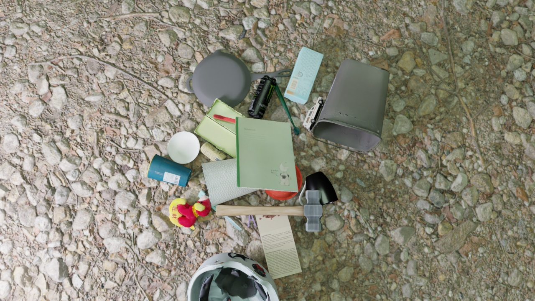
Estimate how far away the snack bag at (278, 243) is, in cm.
116.7
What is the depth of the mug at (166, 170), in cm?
118.9
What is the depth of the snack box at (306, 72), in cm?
125.0
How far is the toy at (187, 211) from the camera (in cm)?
117.8
